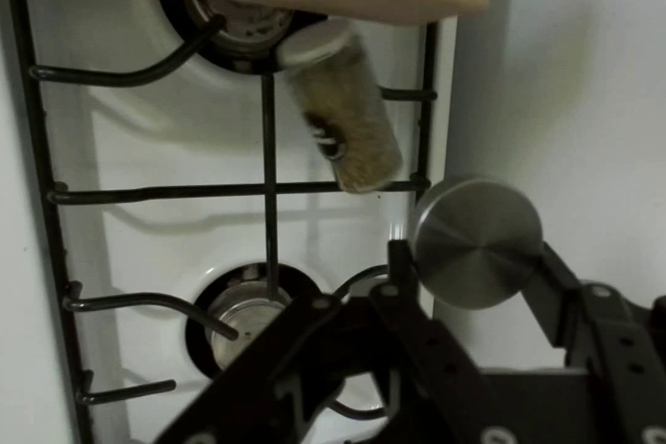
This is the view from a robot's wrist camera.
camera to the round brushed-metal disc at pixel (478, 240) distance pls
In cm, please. 15.1
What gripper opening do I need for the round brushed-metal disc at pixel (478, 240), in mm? 44
